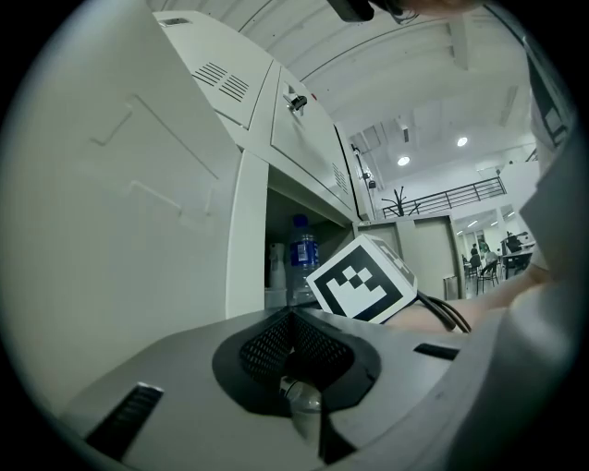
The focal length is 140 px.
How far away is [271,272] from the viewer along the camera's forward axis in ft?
1.340

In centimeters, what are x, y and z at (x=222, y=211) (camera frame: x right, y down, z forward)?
(-4.7, -1.5, 8.4)

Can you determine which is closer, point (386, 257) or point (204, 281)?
point (204, 281)

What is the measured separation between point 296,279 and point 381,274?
0.205 m

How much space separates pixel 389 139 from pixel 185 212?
5147mm

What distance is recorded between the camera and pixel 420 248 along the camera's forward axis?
24.7cm

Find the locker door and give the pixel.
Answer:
[117, 184]

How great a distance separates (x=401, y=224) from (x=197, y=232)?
0.355 metres

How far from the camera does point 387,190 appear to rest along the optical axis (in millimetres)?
4904

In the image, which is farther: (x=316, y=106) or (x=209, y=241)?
(x=316, y=106)

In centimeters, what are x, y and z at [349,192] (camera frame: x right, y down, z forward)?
(14.2, -11.2, 34.1)

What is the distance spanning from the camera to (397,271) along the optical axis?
0.087 metres

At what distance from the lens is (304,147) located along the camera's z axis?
0.206m

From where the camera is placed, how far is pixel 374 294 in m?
0.089

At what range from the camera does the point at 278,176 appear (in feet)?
0.503

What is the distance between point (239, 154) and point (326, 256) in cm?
31.3

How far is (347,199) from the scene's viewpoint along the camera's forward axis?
1.016 feet

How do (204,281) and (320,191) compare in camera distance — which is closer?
(204,281)
